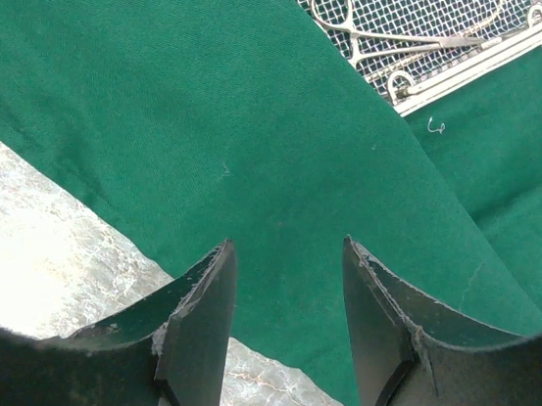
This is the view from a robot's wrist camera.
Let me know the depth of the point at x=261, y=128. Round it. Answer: 8 inches
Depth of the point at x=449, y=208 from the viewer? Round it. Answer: 9 inches
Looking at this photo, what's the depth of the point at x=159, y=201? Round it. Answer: 9 inches
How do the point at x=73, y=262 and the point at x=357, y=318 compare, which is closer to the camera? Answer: The point at x=357, y=318
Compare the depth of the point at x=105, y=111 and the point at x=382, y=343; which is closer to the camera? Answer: The point at x=382, y=343
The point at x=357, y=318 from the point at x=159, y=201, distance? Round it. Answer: 6 inches
